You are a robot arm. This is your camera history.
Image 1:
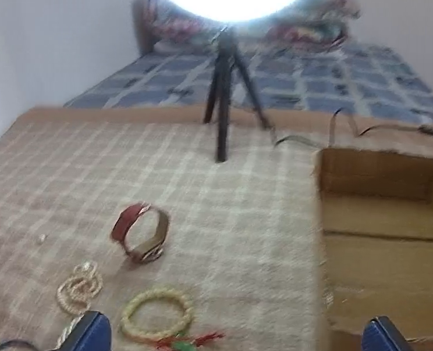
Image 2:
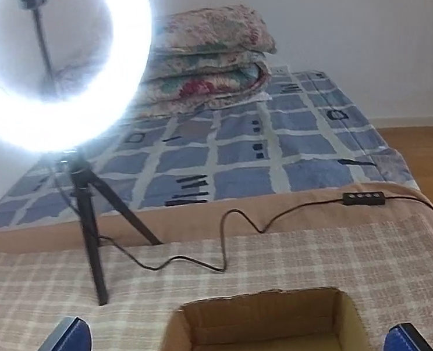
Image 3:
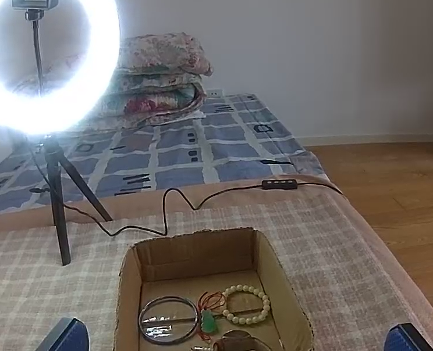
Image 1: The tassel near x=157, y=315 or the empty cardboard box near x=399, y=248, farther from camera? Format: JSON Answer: {"result": "empty cardboard box"}
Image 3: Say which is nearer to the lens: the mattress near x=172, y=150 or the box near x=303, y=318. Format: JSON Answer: {"result": "box"}
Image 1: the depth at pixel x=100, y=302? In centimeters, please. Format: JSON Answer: {"result_cm": 31.1}
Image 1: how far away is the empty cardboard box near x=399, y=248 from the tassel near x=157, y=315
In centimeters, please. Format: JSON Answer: {"result_cm": 25.8}
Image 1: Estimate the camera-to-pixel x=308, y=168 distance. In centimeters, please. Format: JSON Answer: {"result_cm": 50.2}
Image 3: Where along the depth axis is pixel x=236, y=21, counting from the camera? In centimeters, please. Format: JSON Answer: {"result_cm": 160.6}
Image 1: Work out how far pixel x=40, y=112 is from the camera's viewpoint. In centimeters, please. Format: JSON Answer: {"result_cm": 74.3}
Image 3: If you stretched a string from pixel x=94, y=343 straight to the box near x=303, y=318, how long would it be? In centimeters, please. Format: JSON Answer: {"result_cm": 24.0}
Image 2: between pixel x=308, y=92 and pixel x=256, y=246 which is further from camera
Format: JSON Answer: {"result": "pixel x=308, y=92"}
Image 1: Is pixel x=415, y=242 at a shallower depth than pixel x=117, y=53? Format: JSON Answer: {"result": true}
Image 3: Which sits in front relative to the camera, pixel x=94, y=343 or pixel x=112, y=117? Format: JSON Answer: {"result": "pixel x=94, y=343"}
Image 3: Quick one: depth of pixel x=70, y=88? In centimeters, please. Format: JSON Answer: {"result_cm": 47.9}
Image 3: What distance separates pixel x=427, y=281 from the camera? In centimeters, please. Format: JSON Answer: {"result_cm": 85.8}
